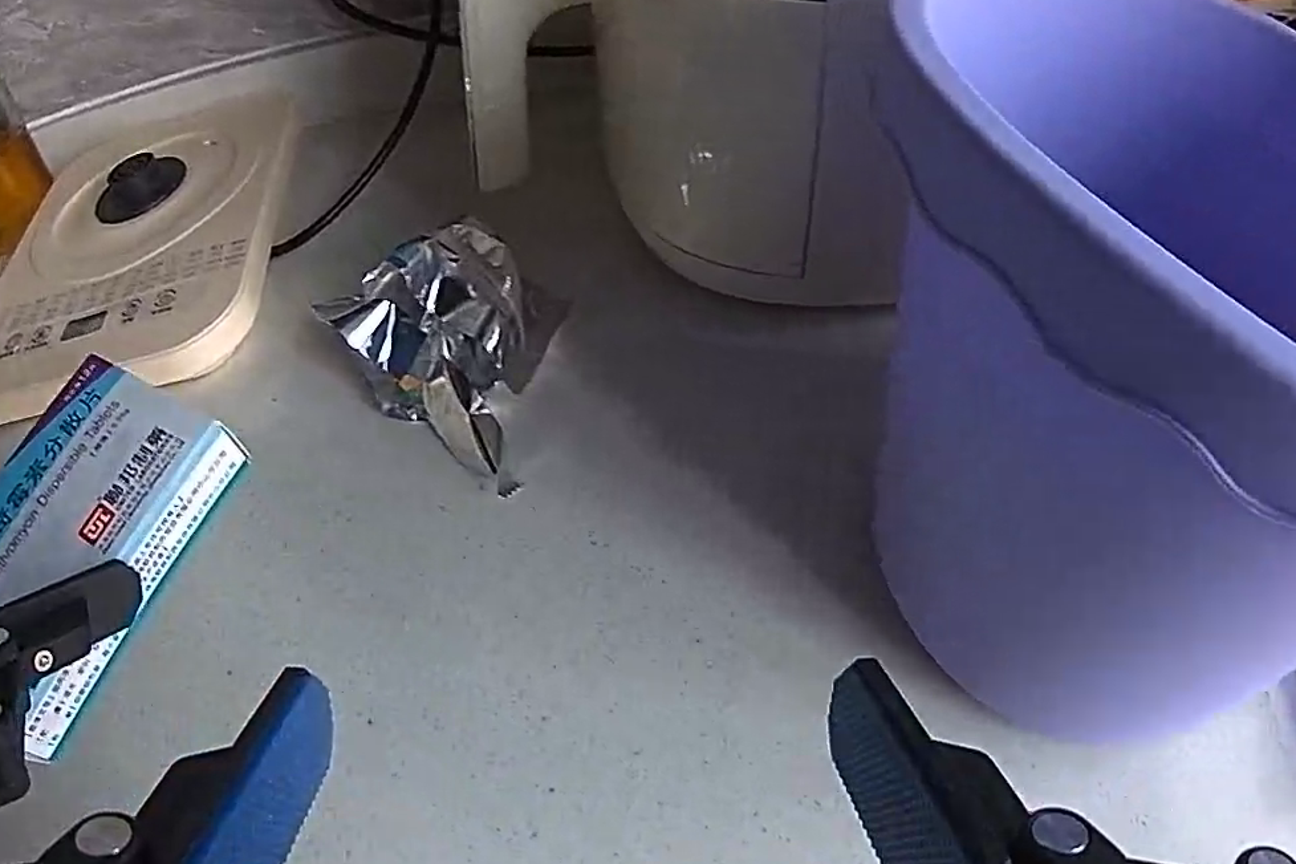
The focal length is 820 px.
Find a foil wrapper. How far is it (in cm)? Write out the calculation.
Location: (441, 320)
Endpoints: (395, 417), (527, 282)
Span in pixels = sqrt((527 - 395)**2 + (417 - 282)**2) = 189 px
Real span ~ 6.8 cm
Distance = focal length * real span / span in pixels = 820 * 6.8 / 189 = 29.5 cm
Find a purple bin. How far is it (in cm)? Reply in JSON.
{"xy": [1141, 499], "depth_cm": 10.7}
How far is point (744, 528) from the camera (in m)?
0.255
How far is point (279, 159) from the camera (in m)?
0.376
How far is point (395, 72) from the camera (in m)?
0.426
